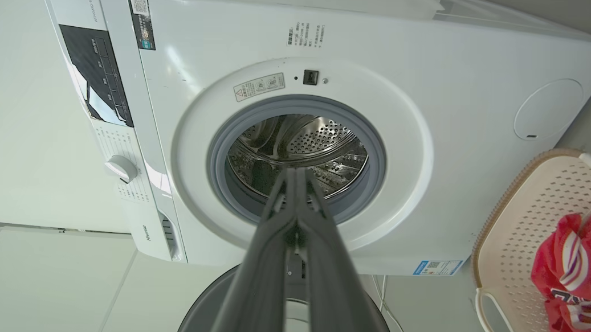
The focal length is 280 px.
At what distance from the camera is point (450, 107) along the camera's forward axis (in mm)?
439

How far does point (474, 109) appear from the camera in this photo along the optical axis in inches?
17.39

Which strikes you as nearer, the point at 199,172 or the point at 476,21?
the point at 476,21

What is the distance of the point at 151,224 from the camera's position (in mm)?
620

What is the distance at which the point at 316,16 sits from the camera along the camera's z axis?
35.4 centimetres

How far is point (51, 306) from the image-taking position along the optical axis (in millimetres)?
1091

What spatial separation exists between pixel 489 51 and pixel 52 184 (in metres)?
1.58

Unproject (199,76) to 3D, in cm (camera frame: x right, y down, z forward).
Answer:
(-13.9, -13.0, 40.1)

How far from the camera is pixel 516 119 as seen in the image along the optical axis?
0.45 m

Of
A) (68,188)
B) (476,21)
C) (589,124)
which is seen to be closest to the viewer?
(476,21)

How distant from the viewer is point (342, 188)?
0.68 metres

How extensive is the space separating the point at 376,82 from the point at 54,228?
1.70m

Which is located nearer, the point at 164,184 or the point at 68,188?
the point at 164,184

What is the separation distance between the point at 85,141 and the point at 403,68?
1164 mm

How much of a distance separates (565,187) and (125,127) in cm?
71.3

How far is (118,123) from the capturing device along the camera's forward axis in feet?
1.52

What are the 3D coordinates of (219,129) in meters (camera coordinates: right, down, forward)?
(-0.132, -0.063, 0.479)

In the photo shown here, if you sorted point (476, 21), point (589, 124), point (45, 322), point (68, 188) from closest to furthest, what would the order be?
point (476, 21) < point (589, 124) < point (45, 322) < point (68, 188)

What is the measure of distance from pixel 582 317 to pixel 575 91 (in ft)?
1.10

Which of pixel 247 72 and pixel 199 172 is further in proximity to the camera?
pixel 199 172

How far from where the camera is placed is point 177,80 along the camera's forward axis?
15.98 inches

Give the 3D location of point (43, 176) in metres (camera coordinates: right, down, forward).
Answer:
(-1.080, 0.044, 1.162)

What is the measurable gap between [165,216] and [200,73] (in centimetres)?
34.5
